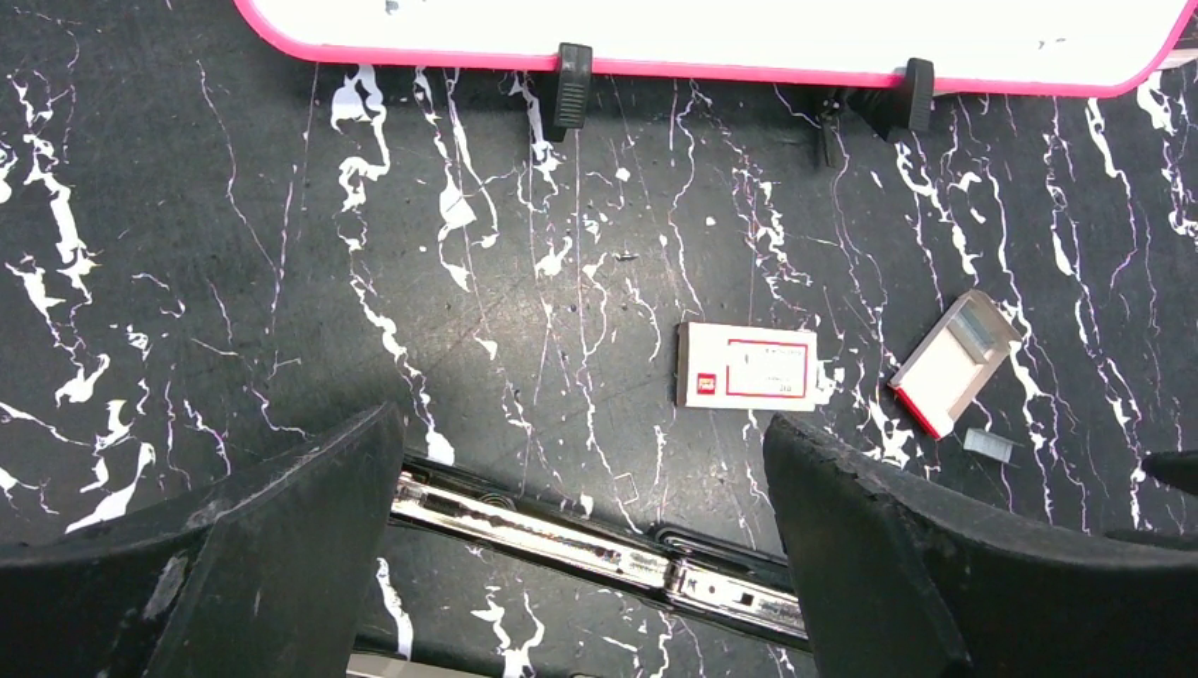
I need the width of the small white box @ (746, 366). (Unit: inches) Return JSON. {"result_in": 1.5}
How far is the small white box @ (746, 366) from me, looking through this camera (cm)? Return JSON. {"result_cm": 28.8}
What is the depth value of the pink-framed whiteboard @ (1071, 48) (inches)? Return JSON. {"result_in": 11.1}
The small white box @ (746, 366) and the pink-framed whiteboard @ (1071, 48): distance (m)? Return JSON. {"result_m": 0.213}
